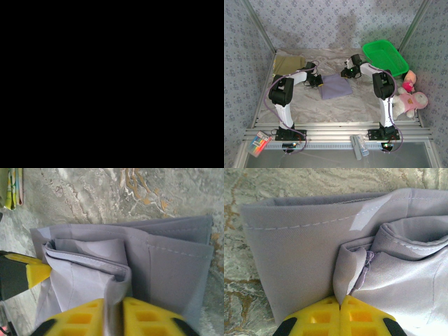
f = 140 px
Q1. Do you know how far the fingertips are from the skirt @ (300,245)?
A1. 5.2 centimeters

